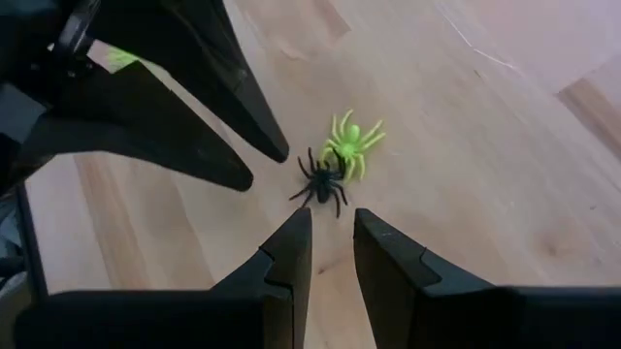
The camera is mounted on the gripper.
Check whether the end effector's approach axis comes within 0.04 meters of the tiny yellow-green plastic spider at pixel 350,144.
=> yes
